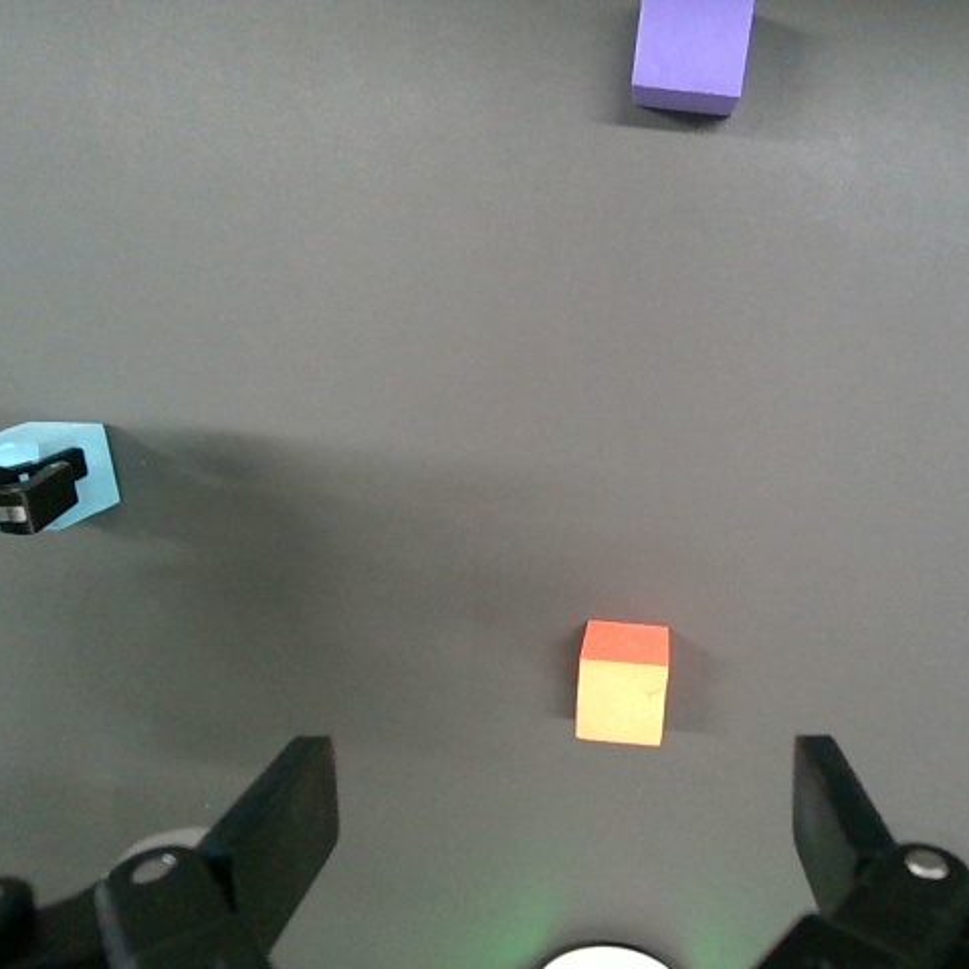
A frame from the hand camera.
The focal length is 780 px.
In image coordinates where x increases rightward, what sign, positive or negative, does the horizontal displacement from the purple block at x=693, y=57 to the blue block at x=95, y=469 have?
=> Negative
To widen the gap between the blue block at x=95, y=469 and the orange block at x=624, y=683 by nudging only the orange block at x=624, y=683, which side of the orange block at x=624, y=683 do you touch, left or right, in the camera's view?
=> Left
